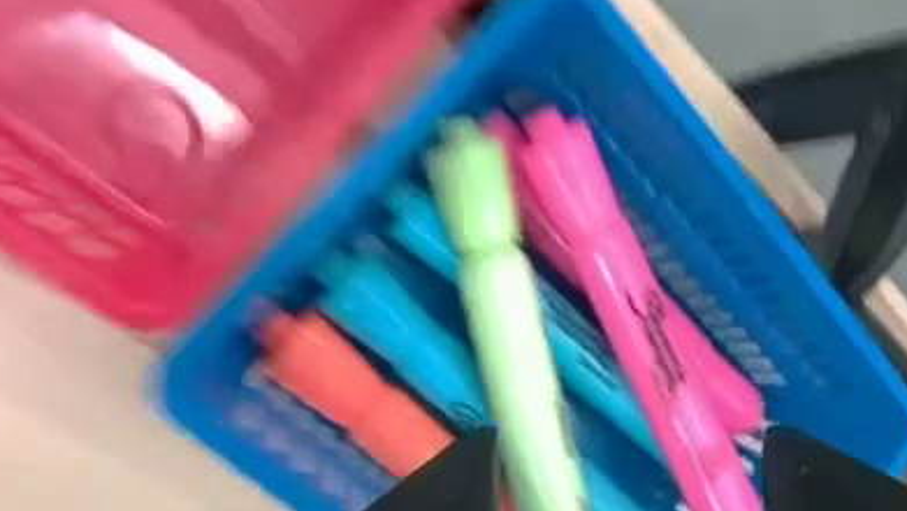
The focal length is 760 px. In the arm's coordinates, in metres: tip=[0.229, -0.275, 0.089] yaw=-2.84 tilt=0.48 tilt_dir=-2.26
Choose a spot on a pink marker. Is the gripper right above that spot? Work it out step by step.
Pink marker: at (625, 342)
Spot straight below the gripper: (480, 372)
Gap right in the picture ≈ 0.036 m
Gap up in the picture ≈ 0.005 m
Picture right, in the arm's axes = (cos(yaw), sin(yaw)) = (cos(-2.84), sin(-2.84)) = (-0.955, -0.297)
Picture up, in the arm's axes = (-sin(yaw), cos(yaw)) = (0.297, -0.955)
Move = gap right · picture right + gap up · picture up = 0.036 · (-0.955, -0.297) + 0.005 · (0.297, -0.955) = (-0.033, -0.015) m
Goal = tip + move = (0.229, -0.275) + (-0.033, -0.015) = (0.196, -0.290) m
Distance to move = √((-0.033)² + (-0.015)²) = 0.036 m
Lined up (within 0.02 m)? 0.036 ≥ 0.02, so no
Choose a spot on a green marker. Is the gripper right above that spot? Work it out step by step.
Green marker: at (509, 386)
Spot straight below the gripper: (480, 372)
Gap right in the picture ≈ 0.005 m
Gap up in the picture ≈ -0.003 m
Picture right, in the arm's axes = (cos(yaw), sin(yaw)) = (cos(-2.84), sin(-2.84)) = (-0.955, -0.297)
Picture up, in the arm's axes = (-sin(yaw), cos(yaw)) = (0.297, -0.955)
Move = gap right · picture right + gap up · picture up = 0.005 · (-0.955, -0.297) + (-0.003) · (0.297, -0.955) = (-0.006, 0.001) m
Goal = tip + move = (0.229, -0.275) + (-0.006, 0.001) = (0.223, -0.274) m
Distance to move = √((-0.006)² + 0.001²) = 0.006 m
Lined up (within 0.02 m)? 0.006 < 0.02, so yes
